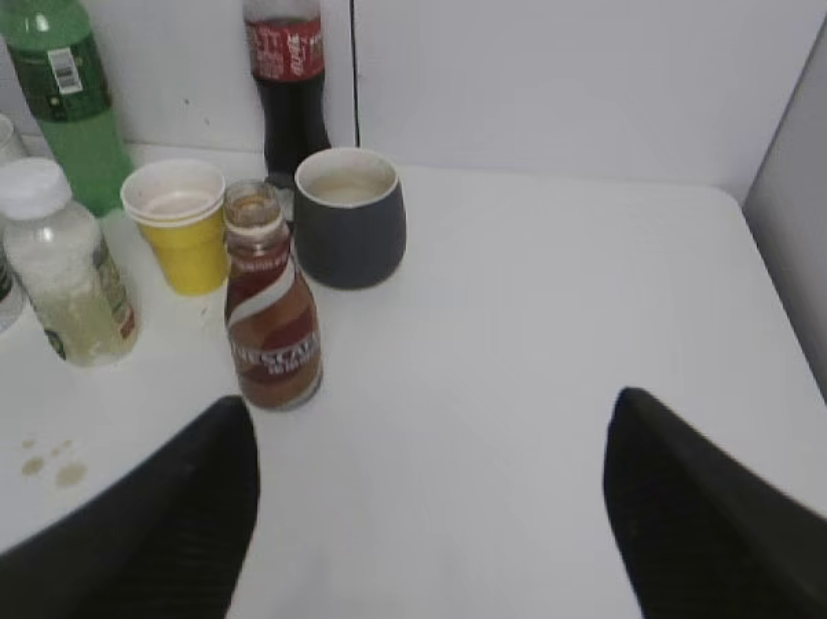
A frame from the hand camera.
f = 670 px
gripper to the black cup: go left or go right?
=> left
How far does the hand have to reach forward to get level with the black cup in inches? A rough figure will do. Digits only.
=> 14
